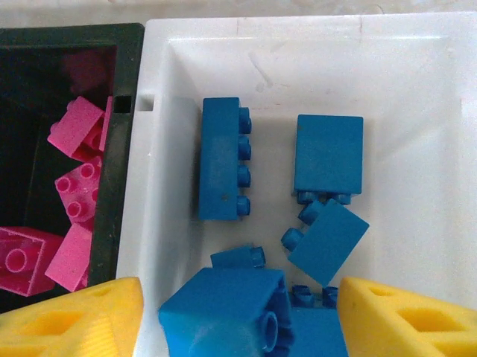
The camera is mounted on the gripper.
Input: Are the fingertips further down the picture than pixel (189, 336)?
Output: No.
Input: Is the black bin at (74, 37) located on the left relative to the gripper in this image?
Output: Yes.
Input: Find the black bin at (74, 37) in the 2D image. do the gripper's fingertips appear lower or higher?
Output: In the 2D image, the gripper's fingertips appear lower than the black bin at (74, 37).
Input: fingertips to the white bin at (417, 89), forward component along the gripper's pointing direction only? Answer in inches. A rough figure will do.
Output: Roughly 2 in ahead of the tips.
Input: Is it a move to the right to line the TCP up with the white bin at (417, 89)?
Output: Yes.
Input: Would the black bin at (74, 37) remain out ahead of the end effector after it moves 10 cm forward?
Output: No.
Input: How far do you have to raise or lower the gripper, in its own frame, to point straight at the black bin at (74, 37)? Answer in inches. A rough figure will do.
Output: It's 3 in up.
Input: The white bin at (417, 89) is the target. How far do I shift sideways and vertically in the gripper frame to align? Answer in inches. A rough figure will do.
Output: Shift 3 in right and 2 in up.
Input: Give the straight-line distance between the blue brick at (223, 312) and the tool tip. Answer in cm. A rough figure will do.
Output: I estimate 1 cm.
